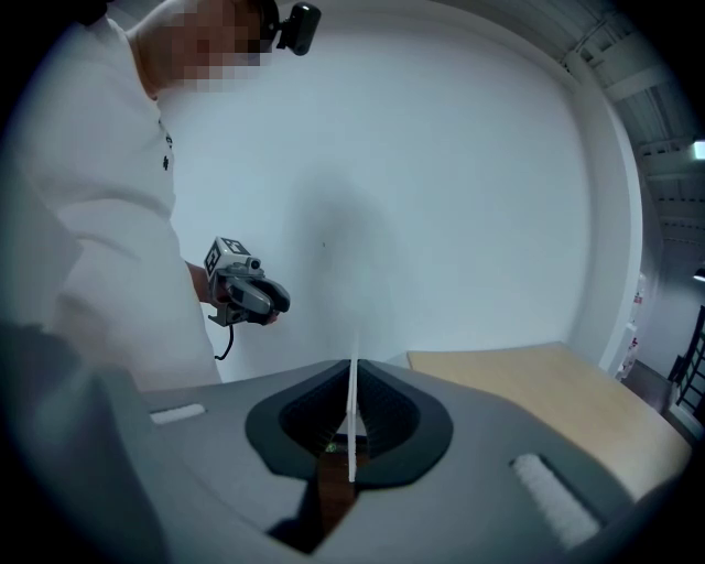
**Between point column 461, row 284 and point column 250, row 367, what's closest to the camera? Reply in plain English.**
Between point column 461, row 284 and point column 250, row 367, the lens is nearest to point column 461, row 284.

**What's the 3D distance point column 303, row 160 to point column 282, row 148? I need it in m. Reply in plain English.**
The distance separating point column 303, row 160 and point column 282, row 148 is roughly 0.122 m.

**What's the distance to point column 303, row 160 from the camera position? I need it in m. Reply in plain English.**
Seen from the camera, point column 303, row 160 lies at a depth of 0.537 m.

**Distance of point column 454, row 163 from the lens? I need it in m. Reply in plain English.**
The depth of point column 454, row 163 is 0.477 m.

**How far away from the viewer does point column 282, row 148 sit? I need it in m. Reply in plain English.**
Point column 282, row 148 lies at roughly 0.535 m from the camera.

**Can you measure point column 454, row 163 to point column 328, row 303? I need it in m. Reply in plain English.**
A straight line from point column 454, row 163 to point column 328, row 303 would be 0.699 m long.

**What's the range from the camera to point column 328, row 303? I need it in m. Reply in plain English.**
In this image, the depth of point column 328, row 303 is roughly 0.617 m.

